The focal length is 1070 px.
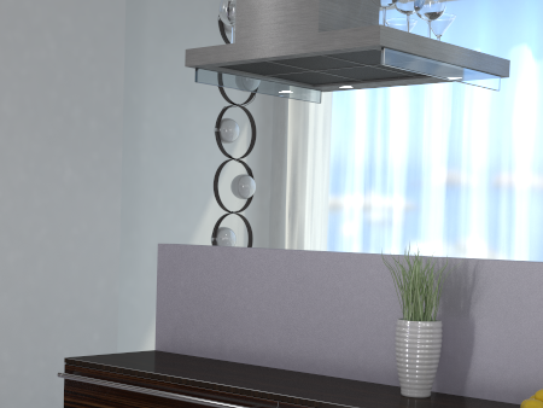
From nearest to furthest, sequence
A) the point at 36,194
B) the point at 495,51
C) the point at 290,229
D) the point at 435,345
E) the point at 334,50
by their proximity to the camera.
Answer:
the point at 435,345 → the point at 334,50 → the point at 36,194 → the point at 495,51 → the point at 290,229

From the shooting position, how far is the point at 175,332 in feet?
14.3

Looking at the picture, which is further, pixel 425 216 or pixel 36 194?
pixel 425 216

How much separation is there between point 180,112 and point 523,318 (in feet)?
14.4

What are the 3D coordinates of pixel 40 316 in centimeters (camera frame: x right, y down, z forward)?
(-119, 58, 545)

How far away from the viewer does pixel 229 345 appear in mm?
4151

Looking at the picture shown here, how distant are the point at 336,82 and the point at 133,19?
8.42 feet

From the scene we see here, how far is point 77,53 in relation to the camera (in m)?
5.64

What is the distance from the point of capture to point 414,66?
4.01m

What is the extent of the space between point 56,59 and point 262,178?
275 cm

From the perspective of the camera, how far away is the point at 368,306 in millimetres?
3720

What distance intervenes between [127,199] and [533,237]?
8.51ft

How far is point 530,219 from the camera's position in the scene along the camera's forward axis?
6529 millimetres

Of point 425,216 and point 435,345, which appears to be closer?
point 435,345

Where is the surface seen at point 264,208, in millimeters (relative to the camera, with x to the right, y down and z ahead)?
(-50, 35, 8039)

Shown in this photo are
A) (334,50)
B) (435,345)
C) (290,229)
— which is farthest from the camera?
(290,229)

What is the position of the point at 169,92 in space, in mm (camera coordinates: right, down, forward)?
(-689, -748, 7309)

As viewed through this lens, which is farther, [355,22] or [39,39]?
[39,39]

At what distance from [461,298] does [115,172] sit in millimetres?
2816

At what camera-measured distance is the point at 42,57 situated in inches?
216

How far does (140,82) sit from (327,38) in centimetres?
332

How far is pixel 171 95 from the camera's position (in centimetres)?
732

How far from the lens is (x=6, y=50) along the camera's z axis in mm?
5312
